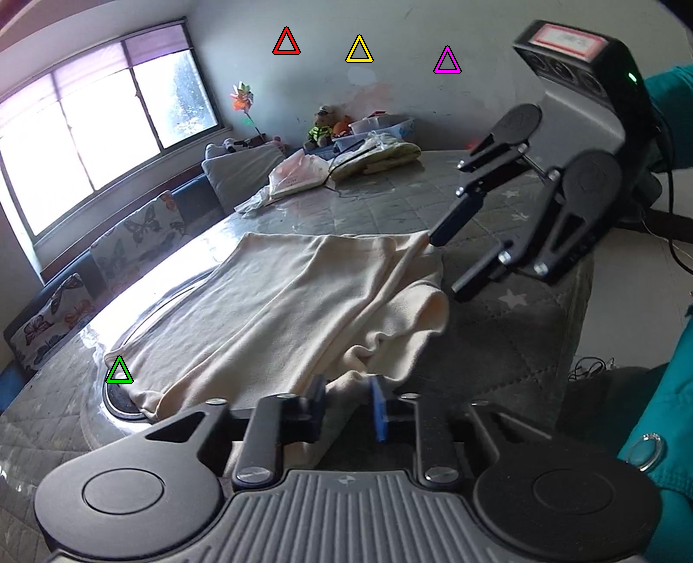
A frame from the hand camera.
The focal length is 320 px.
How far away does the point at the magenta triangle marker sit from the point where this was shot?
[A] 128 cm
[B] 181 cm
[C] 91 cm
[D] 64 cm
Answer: A
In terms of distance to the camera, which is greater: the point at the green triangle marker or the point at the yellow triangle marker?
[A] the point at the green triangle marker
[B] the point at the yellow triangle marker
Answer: B
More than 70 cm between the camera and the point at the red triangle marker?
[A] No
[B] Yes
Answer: B
